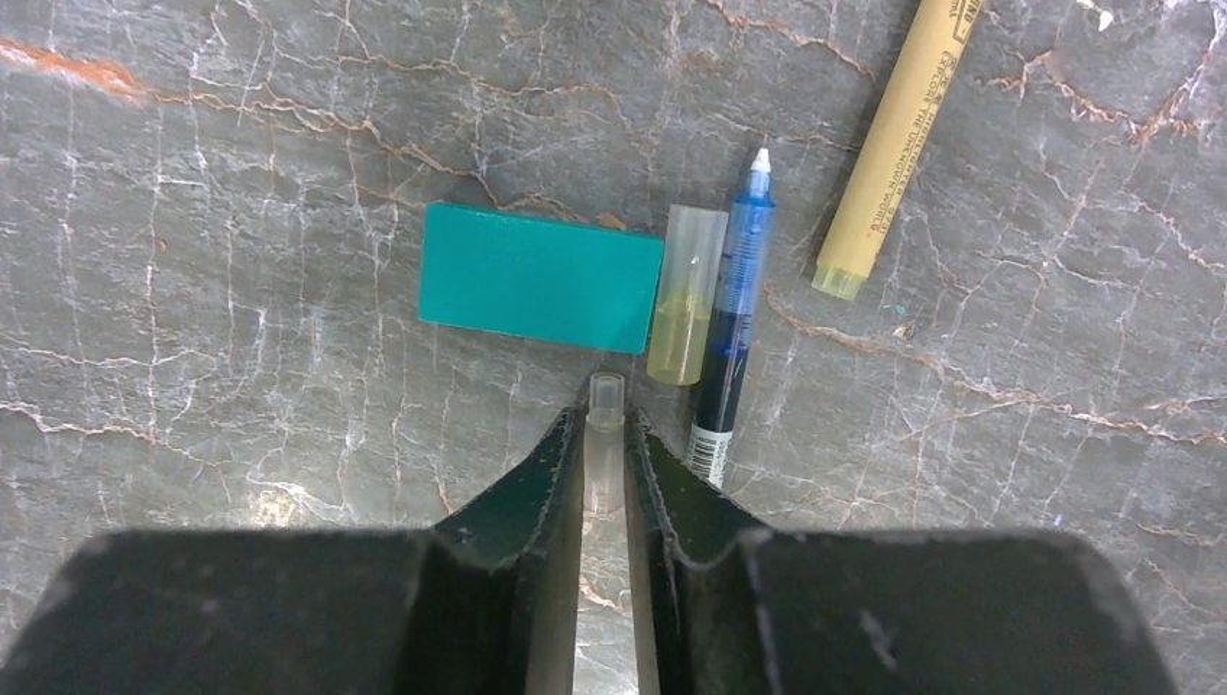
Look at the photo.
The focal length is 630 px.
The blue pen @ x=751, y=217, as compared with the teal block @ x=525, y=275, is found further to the right in the image.
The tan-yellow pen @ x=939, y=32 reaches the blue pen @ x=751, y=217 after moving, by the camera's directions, 0.035 metres left, 0.034 metres down and 0.010 metres forward.
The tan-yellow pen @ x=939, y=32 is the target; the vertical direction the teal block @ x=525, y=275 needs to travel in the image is up.
